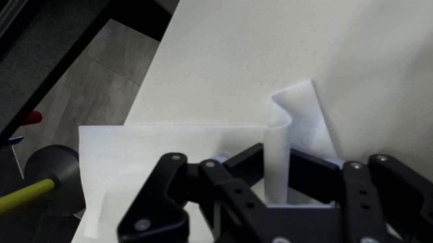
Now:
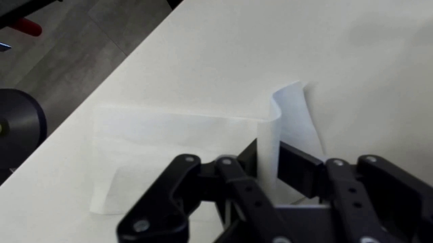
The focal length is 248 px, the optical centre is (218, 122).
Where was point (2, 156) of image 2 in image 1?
[63, 205]
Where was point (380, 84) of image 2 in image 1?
[378, 138]
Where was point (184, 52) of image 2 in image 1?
[151, 157]
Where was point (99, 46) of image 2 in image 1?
[107, 82]
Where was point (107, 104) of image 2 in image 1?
[97, 225]
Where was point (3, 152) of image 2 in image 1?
[62, 202]
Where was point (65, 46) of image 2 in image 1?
[79, 93]
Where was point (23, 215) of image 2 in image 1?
out of view
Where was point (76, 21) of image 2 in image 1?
[81, 65]
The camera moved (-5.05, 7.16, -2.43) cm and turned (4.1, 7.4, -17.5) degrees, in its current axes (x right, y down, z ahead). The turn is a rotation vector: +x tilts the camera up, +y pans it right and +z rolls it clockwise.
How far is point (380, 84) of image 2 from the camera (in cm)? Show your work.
Same point in image 1: (378, 138)
Lens distortion: small
Corrected for the turn = (378, 138) rotated by (-4.1, -7.4, 17.5) degrees = (324, 194)
Shift in y = 194 − 84 = 110 px
Pixels from centre = 194 − 122 = 72 px
Depth = (focal length × move down − pixels from centre × move ahead) ÷ shift = (248 × 7.16 − 72 × (-2.43)) ÷ 110 = (1775.68 − (-174.96)) ÷ 110 = 1950.64 ÷ 110 = 17.7 cm
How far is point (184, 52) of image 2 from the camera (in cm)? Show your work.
Same point in image 1: (151, 157)
Lens distortion: small
Corrected for the turn = (151, 157) rotated by (-4.1, -7.4, 17.5) degrees = (104, 149)
Shift in y = 149 − 52 = 97 px
Pixels from centre = 149 − 122 = 27 px
Depth = (focal length × move down − pixels from centre × move ahead) ÷ shift = (248 × 7.16 − 27 × (-2.43)) ÷ 97 = (1775.68 − (-65.61)) ÷ 97 = 1841.29 ÷ 97 = 19.0 cm
